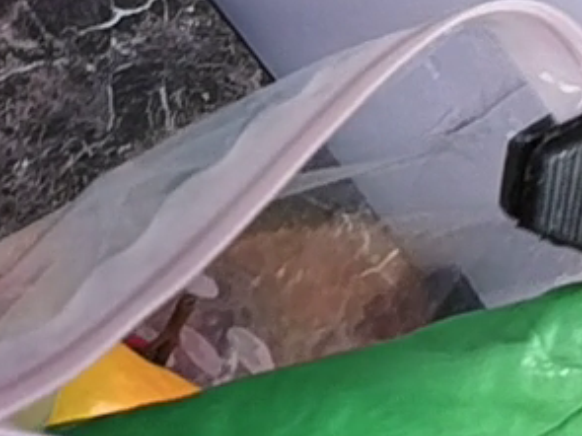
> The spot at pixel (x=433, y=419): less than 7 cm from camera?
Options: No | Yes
No
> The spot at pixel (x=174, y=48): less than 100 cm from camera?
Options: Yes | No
Yes
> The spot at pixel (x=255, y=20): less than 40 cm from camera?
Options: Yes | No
No
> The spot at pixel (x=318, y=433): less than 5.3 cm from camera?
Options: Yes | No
No
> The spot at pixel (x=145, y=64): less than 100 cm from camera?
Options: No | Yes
Yes
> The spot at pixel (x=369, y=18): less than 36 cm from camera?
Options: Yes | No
No
